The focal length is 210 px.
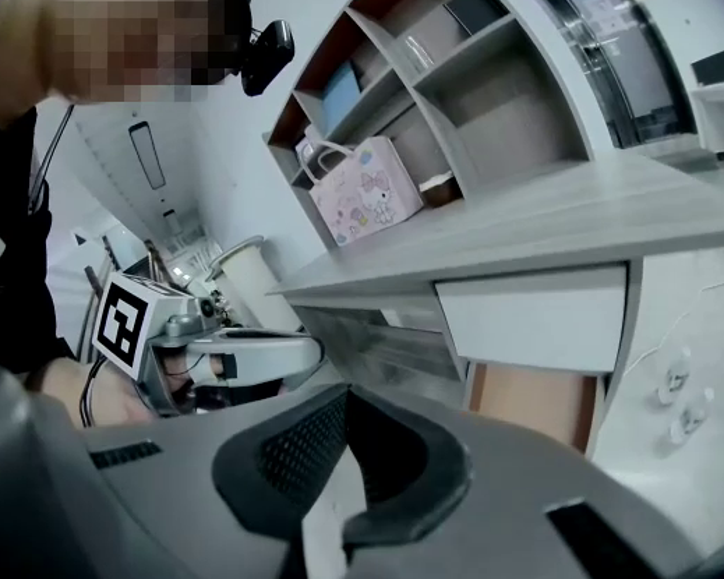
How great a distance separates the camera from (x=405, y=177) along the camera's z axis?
56.9 cm

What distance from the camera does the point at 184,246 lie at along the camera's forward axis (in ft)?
14.404

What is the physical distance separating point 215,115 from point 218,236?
2672 mm

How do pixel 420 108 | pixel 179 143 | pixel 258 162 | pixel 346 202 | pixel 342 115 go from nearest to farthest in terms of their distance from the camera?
pixel 420 108
pixel 342 115
pixel 346 202
pixel 258 162
pixel 179 143

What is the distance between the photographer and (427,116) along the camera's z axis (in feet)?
1.154

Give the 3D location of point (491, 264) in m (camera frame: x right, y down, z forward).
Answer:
(0.126, -0.024, 0.185)

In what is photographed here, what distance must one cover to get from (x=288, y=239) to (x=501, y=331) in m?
1.421

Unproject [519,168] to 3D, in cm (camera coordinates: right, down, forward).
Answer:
(37.2, -28.2, 38.6)

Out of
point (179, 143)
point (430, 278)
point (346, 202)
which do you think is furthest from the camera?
point (179, 143)

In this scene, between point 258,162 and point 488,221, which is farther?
point 258,162

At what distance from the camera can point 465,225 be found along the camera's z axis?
28.7 cm

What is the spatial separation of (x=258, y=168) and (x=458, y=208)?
1276 millimetres

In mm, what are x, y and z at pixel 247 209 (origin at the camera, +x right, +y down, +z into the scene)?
(-1003, -700, 1634)

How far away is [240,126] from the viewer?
991 mm

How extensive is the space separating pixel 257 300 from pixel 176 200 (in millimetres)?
3419

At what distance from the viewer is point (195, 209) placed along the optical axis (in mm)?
3633

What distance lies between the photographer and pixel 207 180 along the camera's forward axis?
2.033 metres

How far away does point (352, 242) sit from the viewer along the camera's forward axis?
2.468 ft

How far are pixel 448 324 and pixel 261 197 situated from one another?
1512mm

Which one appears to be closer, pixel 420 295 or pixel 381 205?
pixel 420 295

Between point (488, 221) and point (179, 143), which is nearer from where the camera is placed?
point (488, 221)

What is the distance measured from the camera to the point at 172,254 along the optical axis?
168.41 inches

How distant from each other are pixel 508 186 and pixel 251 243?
4.808 feet
